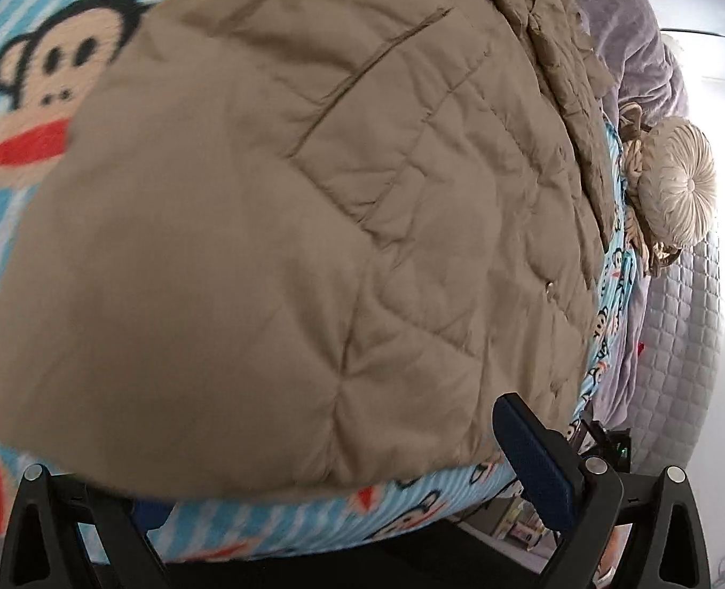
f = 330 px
### Depth estimate for the point at (368, 122), please.
110 millimetres

### Need to know the nearer one: the point at (459, 440) or the point at (191, 538).
the point at (191, 538)

### Is the point at (473, 206) more than 72 millimetres from where the picture was taken?
yes

